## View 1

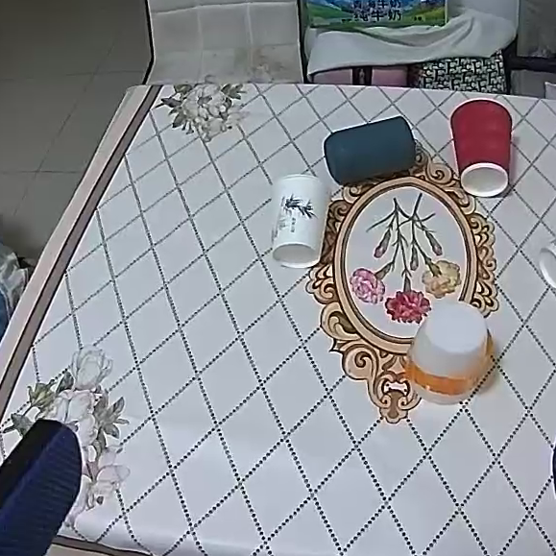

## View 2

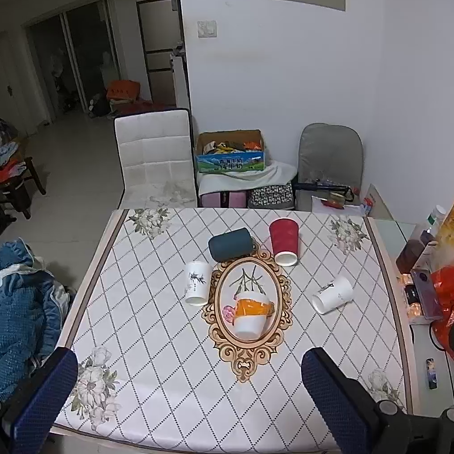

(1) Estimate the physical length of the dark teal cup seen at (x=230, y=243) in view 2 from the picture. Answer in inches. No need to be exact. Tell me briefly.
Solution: It measures roughly 5 inches.
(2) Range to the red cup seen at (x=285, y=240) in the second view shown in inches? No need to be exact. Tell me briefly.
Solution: The depth is 26 inches.
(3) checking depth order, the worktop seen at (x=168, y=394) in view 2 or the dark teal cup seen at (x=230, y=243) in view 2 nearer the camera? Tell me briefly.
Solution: The worktop.
